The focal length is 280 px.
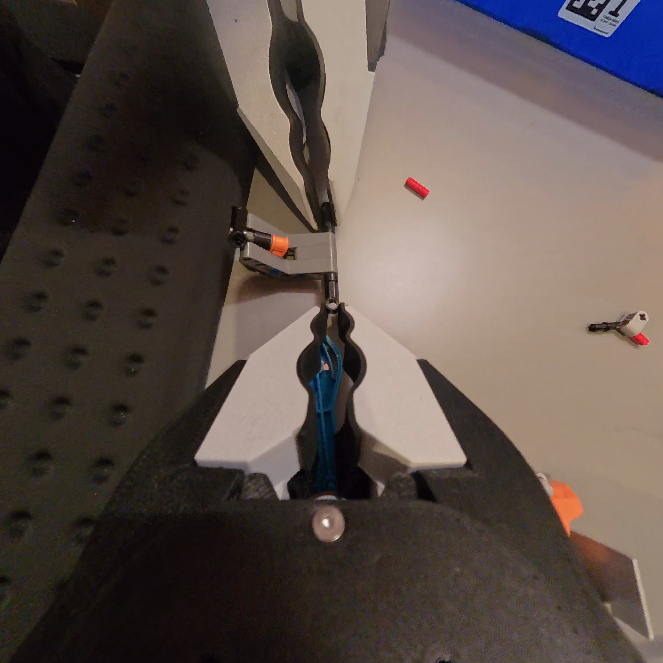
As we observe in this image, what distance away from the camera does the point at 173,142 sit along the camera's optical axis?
148 mm

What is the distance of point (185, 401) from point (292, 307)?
0.070 metres

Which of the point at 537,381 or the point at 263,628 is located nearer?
the point at 263,628

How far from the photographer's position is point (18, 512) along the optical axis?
0.107 meters

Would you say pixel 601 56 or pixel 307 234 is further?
pixel 601 56

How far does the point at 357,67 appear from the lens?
11.5cm

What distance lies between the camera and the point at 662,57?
0.640 feet

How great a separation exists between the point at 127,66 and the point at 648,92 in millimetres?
364

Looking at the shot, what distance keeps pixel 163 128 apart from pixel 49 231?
0.077 m

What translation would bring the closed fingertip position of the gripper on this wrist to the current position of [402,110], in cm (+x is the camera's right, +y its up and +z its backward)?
(4.8, 13.7, -3.8)

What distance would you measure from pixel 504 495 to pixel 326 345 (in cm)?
10.0

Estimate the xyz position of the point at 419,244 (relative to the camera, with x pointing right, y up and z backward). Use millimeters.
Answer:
(54, 53, -170)

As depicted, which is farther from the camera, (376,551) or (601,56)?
(601,56)

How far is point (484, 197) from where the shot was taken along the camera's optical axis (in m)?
0.182

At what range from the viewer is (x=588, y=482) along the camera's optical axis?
148 millimetres

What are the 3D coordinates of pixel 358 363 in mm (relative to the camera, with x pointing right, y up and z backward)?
(10, -11, -97)

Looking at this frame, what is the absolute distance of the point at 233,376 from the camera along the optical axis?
0.282ft

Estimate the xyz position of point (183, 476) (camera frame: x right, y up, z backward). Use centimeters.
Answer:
(-3.2, -3.1, -6.0)

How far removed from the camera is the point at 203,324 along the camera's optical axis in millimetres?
138

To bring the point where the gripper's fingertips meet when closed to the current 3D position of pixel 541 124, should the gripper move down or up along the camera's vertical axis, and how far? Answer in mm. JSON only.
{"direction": "up", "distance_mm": 133}

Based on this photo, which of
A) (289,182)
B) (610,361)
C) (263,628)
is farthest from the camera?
(610,361)

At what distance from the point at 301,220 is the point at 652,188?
0.247 meters

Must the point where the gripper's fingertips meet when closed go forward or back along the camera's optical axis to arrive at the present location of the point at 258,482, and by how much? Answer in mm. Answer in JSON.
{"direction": "back", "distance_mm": 94}

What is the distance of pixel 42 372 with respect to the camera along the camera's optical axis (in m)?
0.118

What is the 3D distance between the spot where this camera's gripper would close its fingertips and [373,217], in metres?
0.064

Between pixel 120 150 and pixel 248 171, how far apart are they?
63 millimetres

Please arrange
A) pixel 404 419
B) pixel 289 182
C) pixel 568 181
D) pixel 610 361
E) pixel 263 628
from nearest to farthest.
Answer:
pixel 263 628, pixel 404 419, pixel 289 182, pixel 610 361, pixel 568 181
